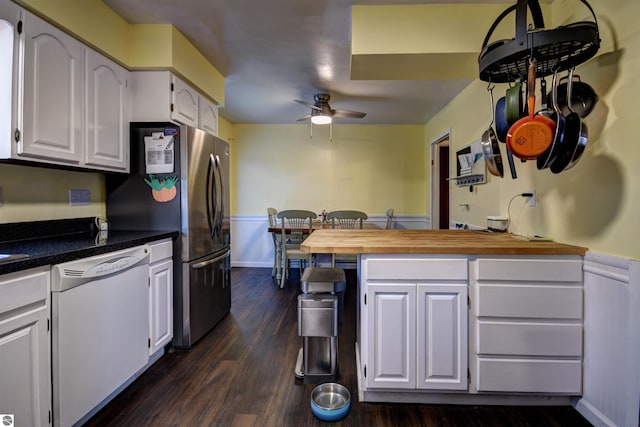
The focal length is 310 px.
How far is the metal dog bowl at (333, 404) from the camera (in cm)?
168.9
